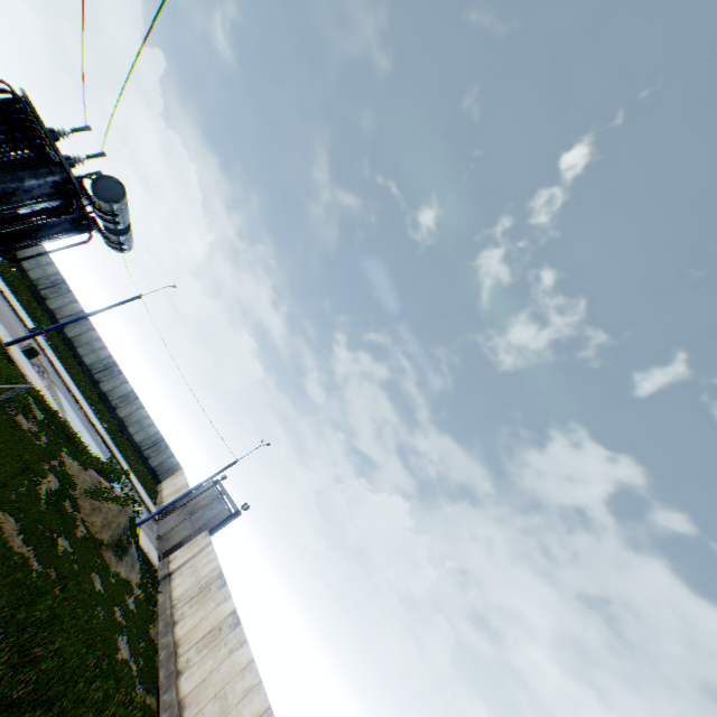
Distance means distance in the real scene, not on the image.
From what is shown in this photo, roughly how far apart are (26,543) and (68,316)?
39.3 m

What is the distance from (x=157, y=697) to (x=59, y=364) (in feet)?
94.6

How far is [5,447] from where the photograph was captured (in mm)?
14000

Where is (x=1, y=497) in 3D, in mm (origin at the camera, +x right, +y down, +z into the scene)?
(-11998, 4690, 12055)

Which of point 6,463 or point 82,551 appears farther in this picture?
point 82,551

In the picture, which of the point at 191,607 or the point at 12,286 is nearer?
the point at 191,607

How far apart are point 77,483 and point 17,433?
3966 mm

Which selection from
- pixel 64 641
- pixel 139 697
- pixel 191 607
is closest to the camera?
pixel 64 641

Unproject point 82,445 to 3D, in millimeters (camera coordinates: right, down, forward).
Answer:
(-15370, 4832, 19953)

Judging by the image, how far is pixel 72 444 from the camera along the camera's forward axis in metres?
19.5

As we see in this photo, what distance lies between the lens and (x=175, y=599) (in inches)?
803

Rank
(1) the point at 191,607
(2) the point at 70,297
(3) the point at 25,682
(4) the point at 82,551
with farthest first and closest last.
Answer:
1. (2) the point at 70,297
2. (1) the point at 191,607
3. (4) the point at 82,551
4. (3) the point at 25,682

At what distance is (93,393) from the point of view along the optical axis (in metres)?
39.3

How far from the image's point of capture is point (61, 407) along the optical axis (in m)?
25.8

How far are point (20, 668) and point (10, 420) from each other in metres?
11.2

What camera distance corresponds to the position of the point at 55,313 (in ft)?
136

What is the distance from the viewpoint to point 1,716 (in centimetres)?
754

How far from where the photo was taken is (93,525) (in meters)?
17.9

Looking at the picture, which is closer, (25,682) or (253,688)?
(25,682)

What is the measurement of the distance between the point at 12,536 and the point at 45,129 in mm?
12455

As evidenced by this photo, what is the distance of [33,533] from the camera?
1250cm

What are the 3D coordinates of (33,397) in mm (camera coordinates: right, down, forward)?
(-17234, 2047, 18984)

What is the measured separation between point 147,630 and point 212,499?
51.4 feet
